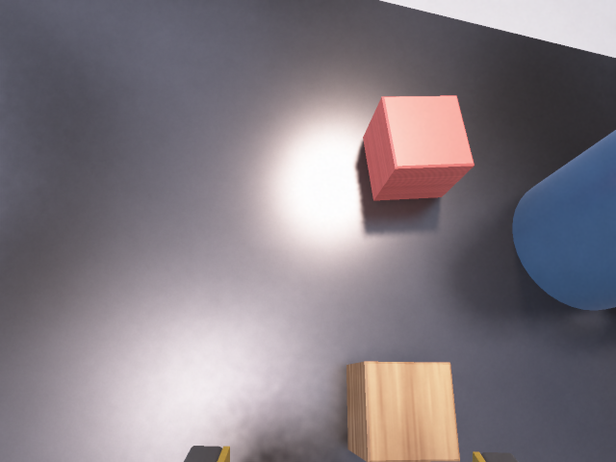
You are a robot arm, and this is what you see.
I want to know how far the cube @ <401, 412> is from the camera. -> Approximately 7.5 inches.
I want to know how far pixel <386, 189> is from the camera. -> Approximately 10.0 inches.
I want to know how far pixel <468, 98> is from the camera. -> Approximately 12.0 inches.
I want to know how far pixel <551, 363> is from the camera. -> Approximately 9.9 inches.
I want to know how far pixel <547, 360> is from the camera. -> Approximately 9.9 inches.
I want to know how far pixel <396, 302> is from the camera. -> Approximately 9.9 inches.
